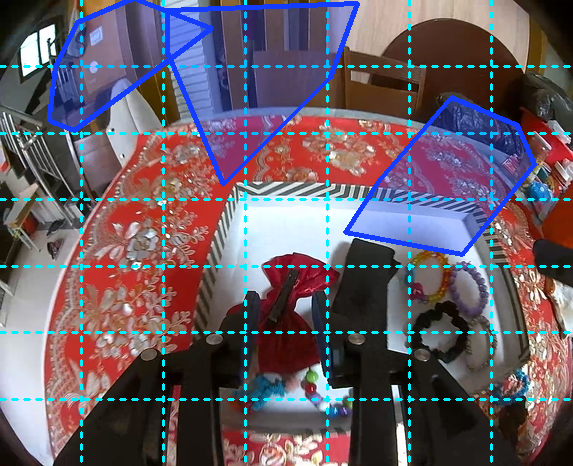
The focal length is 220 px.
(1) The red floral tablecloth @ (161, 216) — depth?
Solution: Around 26.1 cm
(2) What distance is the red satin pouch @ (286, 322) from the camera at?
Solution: Around 15.5 cm
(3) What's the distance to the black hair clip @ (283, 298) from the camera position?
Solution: Around 16.7 cm
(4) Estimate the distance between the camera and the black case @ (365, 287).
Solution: Around 16.3 cm
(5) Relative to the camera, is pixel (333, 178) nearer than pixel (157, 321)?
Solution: Nope
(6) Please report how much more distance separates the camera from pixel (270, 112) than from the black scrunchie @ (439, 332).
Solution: Around 30.0 cm
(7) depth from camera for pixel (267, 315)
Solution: Around 15.8 cm
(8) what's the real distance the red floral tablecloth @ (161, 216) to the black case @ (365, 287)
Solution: Around 26.1 cm
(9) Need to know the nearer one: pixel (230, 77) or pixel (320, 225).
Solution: Pixel (320, 225)
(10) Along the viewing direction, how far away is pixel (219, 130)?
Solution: Around 40.2 cm
